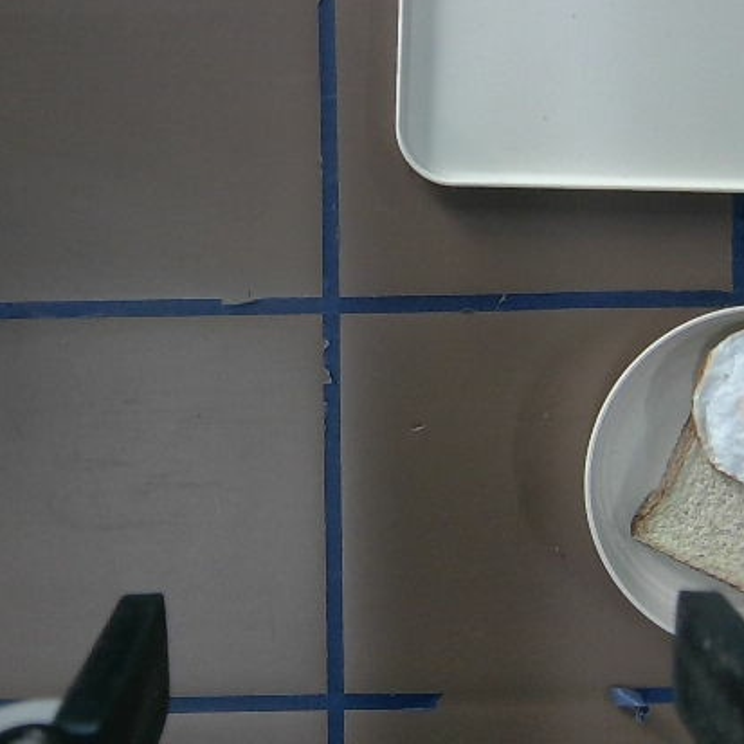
How far is the plate at (645,409) laterally from where the fingertips are in centimeters? Leave out the unit. Count right as positive.
16.1
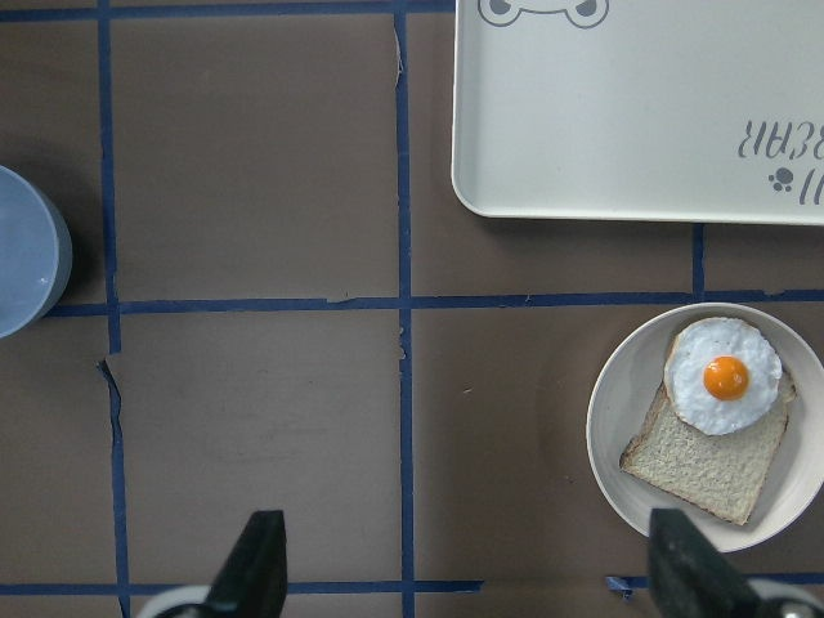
How far is the bread at (716,473) laterally from where the fingertips are in centimeters? Leave out the unit. Use signs: + is right.
22.9
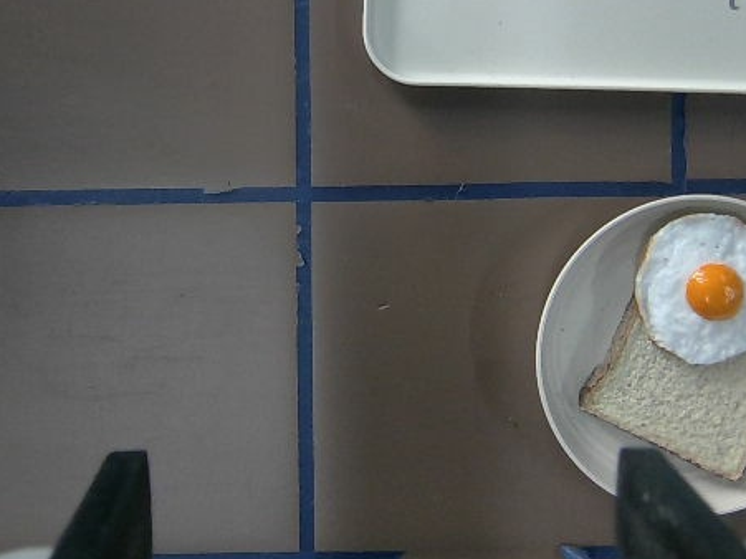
How far is the plate at (589,295) laterally from where the fingertips are in centimeters? Leave out the unit. Use signs: + is right.
16.1
